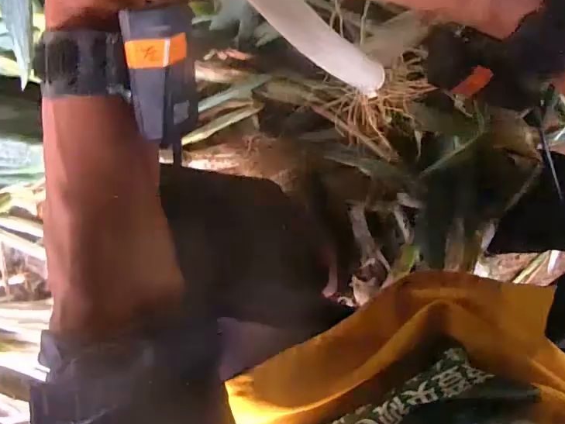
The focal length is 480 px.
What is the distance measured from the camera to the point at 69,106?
236 millimetres

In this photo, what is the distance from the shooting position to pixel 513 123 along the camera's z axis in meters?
0.601

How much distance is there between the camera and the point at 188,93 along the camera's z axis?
244 mm

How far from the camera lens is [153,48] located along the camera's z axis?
220 mm

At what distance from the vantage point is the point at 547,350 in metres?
0.360

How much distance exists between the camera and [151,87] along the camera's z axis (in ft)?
0.759

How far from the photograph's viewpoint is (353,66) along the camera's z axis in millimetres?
363

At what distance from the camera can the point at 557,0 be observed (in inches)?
24.03
